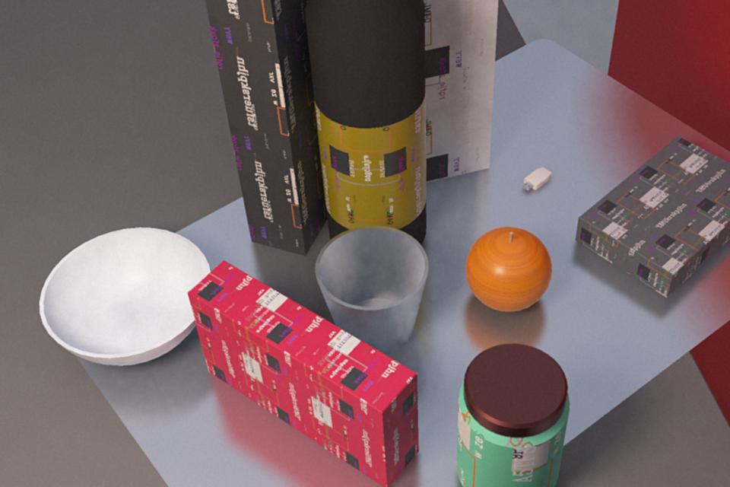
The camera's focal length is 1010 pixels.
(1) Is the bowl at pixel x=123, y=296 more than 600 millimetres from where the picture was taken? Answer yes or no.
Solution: yes
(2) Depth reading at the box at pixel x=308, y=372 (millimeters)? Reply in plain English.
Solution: The depth at the box at pixel x=308, y=372 is 693 millimetres.
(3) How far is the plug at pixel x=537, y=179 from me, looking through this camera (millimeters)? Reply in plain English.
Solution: The image puts the plug at pixel x=537, y=179 at a depth of 937 millimetres.
